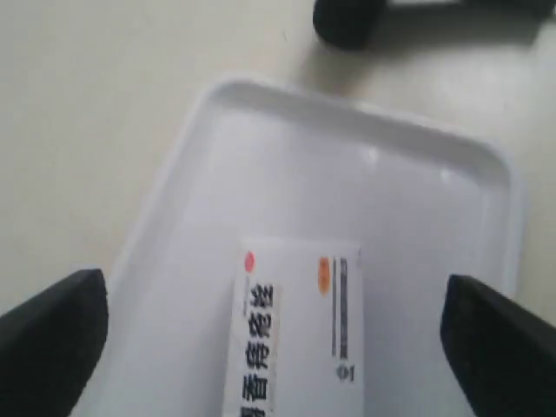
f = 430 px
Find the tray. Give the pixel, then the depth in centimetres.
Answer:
(486, 200), 23 cm
